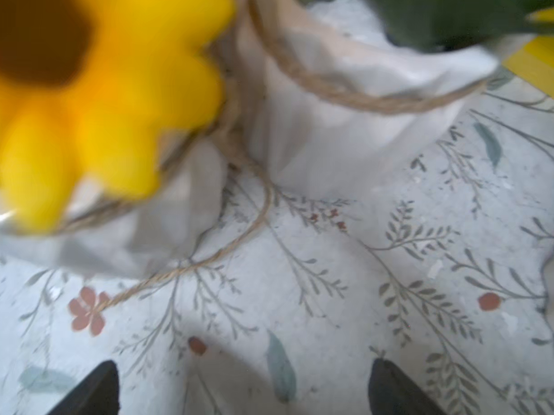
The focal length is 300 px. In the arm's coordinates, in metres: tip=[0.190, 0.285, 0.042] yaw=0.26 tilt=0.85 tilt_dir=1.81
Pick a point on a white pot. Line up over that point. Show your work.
White pot: pixel (327, 150)
Spot straight below the gripper: (250, 369)
Error right in the image ≈ 0.025 m
Error up in the image ≈ 0.071 m
Image right, in the arm's axes = (cos(yaw), sin(yaw)) = (cos(0.26), sin(0.26)) = (0.966, 0.257)
Image up, in the arm's axes = (-sin(yaw), cos(yaw)) = (-0.257, 0.966)
Move = error right × image right + error up × image up = 0.025 × (0.966, 0.257) + 0.071 × (-0.257, 0.966) = (0.006, 0.075) m
New position = tip + move = (0.190, 0.285) + (0.006, 0.075) = (0.196, 0.360) m
Distance to move = √(0.006² + 0.075²) = 0.075 m
Lined up before moving (within 0.02 m)? 0.075 ≥ 0.02, so no
